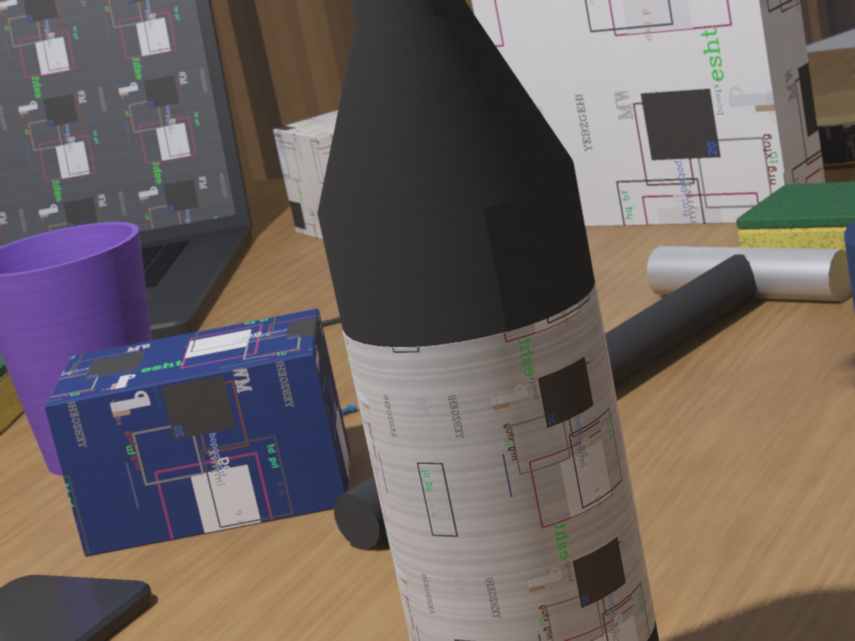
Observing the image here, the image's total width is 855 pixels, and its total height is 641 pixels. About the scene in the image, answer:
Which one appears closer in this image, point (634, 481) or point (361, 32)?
point (361, 32)

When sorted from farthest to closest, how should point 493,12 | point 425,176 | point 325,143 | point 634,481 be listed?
point 325,143
point 493,12
point 634,481
point 425,176

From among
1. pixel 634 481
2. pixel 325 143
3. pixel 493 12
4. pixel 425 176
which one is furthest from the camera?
pixel 325 143

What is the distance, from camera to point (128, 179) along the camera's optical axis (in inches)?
54.12

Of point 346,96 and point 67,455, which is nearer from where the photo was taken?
point 346,96

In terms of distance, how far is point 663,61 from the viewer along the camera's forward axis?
115.3 cm

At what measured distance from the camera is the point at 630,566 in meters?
0.57

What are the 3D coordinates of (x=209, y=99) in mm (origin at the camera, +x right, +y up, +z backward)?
(-155, 156, -1361)

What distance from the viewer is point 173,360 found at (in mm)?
854

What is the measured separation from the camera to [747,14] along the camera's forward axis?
1.11 meters

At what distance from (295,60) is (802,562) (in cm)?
404.6

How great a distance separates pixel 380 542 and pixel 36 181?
668 millimetres

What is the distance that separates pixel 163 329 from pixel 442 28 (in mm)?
652

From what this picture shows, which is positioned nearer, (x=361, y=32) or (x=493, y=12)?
(x=361, y=32)

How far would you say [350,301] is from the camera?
0.55 m

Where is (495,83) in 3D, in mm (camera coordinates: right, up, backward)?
(19, 66, -534)

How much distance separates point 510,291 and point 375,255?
3.9 cm

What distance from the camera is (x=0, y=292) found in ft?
3.02

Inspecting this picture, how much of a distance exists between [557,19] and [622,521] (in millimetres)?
664

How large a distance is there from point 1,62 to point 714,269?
615 mm

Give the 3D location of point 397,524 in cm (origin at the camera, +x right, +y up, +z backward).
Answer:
(-0.9, -6.0, -56.8)

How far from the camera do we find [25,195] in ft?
4.54

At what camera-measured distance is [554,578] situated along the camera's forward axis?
21.82 inches
